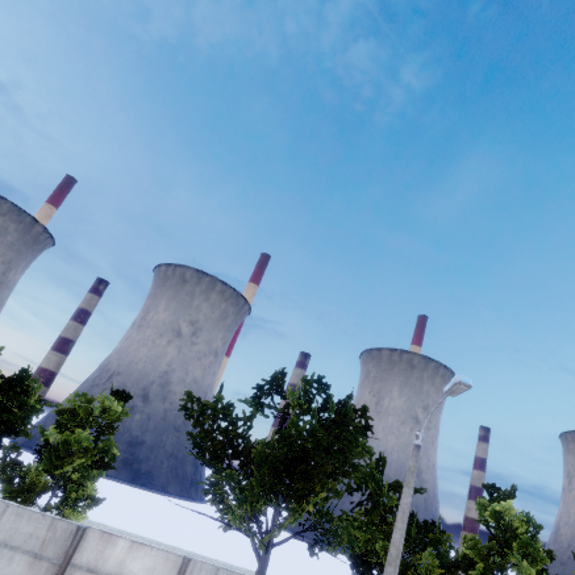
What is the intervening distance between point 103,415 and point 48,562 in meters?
7.42

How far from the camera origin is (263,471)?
43.8ft

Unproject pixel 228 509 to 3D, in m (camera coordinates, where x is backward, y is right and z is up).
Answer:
(-16.72, -2.30, -9.18)

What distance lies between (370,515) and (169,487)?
71740 millimetres

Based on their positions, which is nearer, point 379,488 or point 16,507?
point 16,507

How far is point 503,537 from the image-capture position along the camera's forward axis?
1533 centimetres

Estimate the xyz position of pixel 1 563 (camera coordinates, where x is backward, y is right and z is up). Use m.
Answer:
(-11.10, -7.18, -7.19)

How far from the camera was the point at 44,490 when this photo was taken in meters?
16.0

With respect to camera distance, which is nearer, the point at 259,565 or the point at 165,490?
the point at 259,565

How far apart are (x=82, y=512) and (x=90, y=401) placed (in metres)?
4.10

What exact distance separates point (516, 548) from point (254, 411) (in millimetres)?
11303

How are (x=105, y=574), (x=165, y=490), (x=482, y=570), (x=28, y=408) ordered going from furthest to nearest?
1. (x=165, y=490)
2. (x=28, y=408)
3. (x=482, y=570)
4. (x=105, y=574)

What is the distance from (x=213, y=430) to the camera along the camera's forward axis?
17.1 meters

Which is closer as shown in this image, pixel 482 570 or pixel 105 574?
pixel 105 574

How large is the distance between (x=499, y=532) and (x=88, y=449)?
16810 mm

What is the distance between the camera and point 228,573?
11.5 meters

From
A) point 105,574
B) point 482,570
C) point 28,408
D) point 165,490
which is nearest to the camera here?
point 105,574

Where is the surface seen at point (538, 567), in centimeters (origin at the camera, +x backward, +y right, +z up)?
(-1386, 930, -1050)

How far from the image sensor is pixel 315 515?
577 inches

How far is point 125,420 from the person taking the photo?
258 ft

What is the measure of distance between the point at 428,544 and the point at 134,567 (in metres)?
11.7

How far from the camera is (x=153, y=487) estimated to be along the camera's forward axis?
243ft

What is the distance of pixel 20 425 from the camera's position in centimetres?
1920
